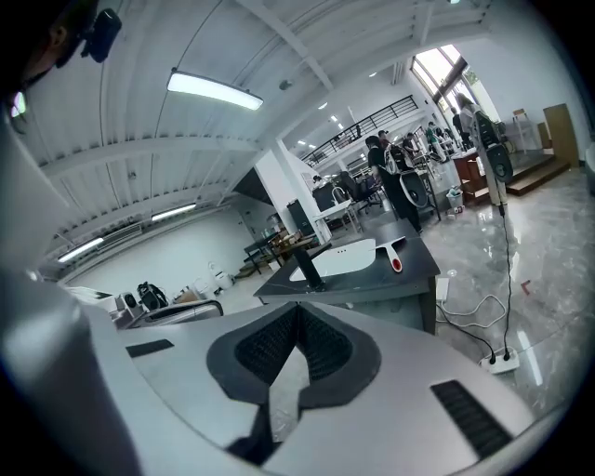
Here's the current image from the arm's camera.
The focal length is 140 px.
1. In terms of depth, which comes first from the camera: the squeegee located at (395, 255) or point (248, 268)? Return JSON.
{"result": "squeegee located at (395, 255)"}
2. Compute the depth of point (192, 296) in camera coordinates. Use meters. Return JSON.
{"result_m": 3.251}
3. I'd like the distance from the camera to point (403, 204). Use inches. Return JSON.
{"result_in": 60.0}
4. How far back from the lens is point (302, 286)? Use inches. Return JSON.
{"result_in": 22.9}
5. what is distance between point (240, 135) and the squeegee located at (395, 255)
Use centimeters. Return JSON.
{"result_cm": 304.0}
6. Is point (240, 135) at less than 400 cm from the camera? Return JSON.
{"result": true}
